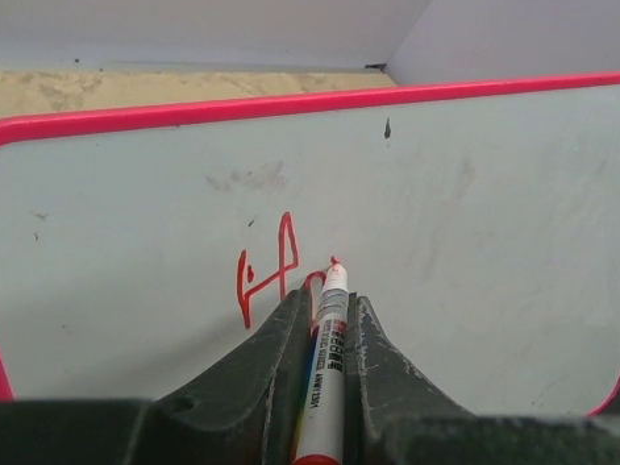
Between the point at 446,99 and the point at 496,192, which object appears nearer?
the point at 446,99

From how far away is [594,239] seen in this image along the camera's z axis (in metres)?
0.290

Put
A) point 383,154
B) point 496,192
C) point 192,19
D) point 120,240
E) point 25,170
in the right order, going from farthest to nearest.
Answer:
point 192,19 > point 496,192 > point 383,154 > point 120,240 > point 25,170

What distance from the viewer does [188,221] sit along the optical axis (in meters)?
0.172

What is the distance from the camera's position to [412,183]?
20.7 cm

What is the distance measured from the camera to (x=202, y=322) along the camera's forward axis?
191 mm

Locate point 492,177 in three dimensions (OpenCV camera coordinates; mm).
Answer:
(83, -25, 227)

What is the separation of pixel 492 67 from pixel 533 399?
64.1 centimetres

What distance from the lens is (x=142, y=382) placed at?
0.191 meters

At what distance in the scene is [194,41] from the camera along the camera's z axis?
0.648 meters

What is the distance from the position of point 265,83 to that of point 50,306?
585mm

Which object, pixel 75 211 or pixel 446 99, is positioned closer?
pixel 75 211

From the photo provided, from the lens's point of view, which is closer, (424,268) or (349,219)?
(349,219)

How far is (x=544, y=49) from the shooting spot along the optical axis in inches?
29.99

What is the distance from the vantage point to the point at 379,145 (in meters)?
0.192

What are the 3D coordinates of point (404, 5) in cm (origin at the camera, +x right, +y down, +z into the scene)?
(15.9, -38.1, 84.2)

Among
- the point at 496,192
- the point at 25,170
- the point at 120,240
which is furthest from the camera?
the point at 496,192

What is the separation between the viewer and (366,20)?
0.815 metres

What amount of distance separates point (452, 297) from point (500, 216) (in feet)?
0.153

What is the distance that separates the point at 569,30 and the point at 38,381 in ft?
2.671

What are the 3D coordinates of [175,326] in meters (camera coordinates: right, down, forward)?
(-0.047, 0.033, 0.187)

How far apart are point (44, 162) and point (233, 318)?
8.5cm

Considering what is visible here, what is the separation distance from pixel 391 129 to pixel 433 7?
79.8cm
